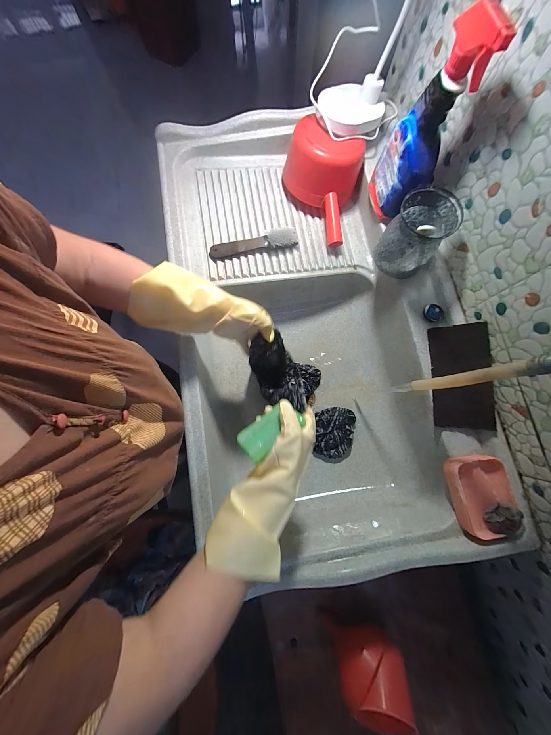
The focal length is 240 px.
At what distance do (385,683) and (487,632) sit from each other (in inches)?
11.93

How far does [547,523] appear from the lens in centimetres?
38.0

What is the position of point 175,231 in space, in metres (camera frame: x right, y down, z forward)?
(-0.224, -0.304, 0.545)

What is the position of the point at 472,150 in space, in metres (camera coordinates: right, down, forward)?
(0.312, -0.344, 0.386)

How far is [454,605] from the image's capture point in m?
0.53

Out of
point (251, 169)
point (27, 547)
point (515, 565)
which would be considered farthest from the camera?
point (251, 169)

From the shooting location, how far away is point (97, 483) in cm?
21.3

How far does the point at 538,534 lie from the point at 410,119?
0.71m

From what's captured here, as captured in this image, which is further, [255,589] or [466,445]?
[466,445]

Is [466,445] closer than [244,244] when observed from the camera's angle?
Yes

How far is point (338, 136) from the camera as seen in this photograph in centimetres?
51.9

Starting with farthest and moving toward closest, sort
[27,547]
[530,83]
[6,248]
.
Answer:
[530,83] → [6,248] → [27,547]

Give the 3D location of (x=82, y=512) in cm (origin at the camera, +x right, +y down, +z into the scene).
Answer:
(-15.6, 11.8, 19.7)

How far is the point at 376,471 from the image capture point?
602 mm

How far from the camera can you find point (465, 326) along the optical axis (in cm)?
44.9

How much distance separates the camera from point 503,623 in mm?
501

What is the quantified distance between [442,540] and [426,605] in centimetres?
24.7

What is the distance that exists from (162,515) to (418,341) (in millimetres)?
866

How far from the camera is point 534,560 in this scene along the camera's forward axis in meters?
0.41

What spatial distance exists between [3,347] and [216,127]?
2.324 ft

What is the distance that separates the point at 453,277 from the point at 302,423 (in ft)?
1.36

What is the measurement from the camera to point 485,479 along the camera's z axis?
416 millimetres

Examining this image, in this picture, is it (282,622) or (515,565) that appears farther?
(282,622)
